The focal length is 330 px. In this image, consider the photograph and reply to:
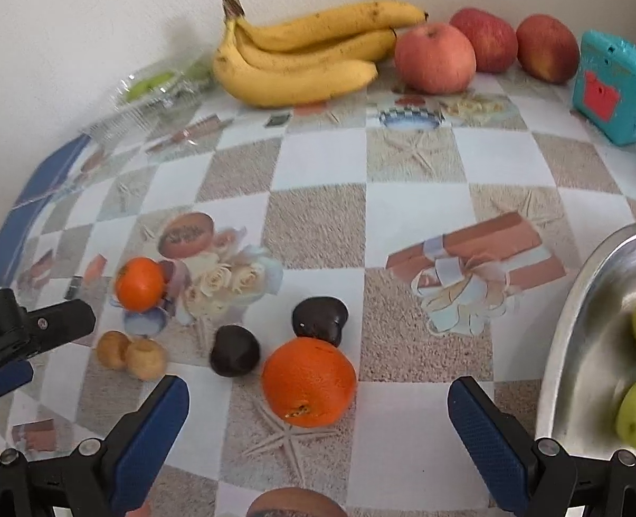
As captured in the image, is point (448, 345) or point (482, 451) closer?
point (482, 451)

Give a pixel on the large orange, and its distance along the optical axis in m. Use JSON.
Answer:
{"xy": [308, 381], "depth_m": 0.117}

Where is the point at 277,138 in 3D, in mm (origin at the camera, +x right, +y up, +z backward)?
(-33, 99, -254)

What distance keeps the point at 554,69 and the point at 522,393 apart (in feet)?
1.019

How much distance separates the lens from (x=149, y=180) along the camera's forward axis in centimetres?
27.8

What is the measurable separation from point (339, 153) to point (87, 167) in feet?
1.229

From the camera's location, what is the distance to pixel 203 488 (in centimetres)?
12.9

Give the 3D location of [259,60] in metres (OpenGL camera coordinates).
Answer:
(-0.059, 0.205, -0.285)

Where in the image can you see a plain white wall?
(54,31)

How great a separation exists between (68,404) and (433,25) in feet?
1.410

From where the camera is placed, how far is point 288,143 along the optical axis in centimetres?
24.6

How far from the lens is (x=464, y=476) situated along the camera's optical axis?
109mm

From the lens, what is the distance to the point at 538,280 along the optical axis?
146mm

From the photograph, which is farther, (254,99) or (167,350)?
(254,99)

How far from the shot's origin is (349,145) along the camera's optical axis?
0.229 metres

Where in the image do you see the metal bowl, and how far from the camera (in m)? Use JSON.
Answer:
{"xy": [571, 327], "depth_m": 0.102}

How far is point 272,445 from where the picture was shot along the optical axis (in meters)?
0.137

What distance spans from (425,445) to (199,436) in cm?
11.6

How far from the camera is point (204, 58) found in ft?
1.050

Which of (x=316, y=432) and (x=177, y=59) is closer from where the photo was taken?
(x=316, y=432)
